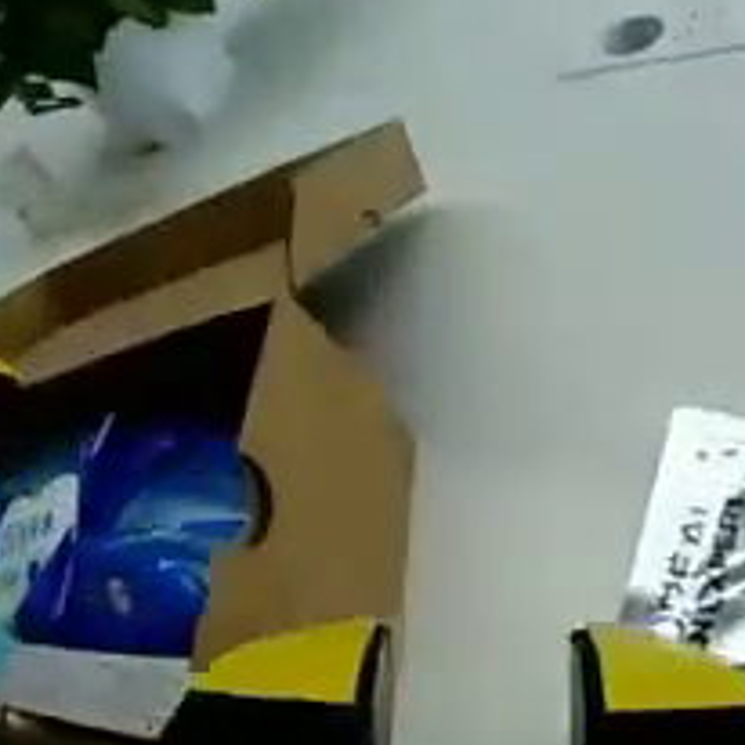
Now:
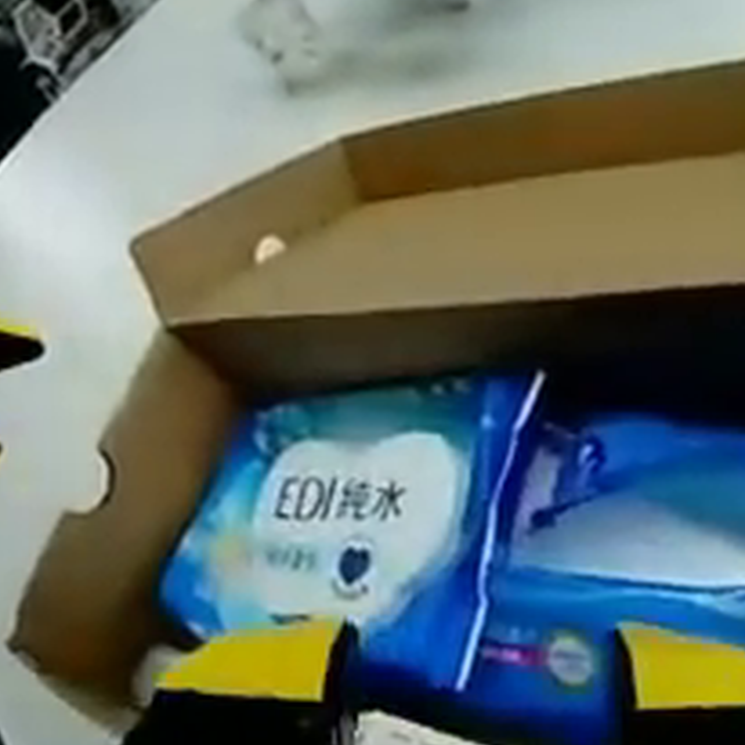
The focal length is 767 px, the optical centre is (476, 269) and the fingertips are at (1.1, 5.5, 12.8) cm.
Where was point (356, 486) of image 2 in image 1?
[34, 519]
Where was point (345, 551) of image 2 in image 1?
[29, 564]
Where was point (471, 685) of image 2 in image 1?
[76, 623]
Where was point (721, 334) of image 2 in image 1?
[182, 366]
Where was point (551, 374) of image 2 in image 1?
[117, 414]
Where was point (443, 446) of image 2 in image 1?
[73, 479]
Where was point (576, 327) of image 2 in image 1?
[120, 380]
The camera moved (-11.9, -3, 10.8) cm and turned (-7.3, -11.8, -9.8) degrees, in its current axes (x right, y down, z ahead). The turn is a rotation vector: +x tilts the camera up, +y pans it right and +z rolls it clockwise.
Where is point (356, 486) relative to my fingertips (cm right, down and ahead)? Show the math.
Match in image 1: (34, 519)
Lens distortion: too large to triangulate
Depth by eye ≈ 26.3 cm
Right of the camera ≈ -4.3 cm
Down from the camera ≈ 7.7 cm
From the fingertips = (right, down, depth) - fingertips = (-4.3, 7.7, 26.3) - (1.1, 5.5, 12.8) = (-5.4, 2.2, 13.5) cm
If I closed now, would that point be between the fingertips? no
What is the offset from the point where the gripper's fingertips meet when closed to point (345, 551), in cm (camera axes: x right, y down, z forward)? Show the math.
Match in image 1: (29, 564)
Lens distortion: too large to triangulate
Depth by eye ≈ 24.7 cm
Right of the camera ≈ -4.5 cm
Down from the camera ≈ 9.6 cm
From the fingertips = (right, down, depth) - fingertips = (-4.5, 9.6, 24.7) - (1.1, 5.5, 12.8) = (-5.6, 4.1, 11.9) cm
If I closed now, would that point be between the fingertips? no
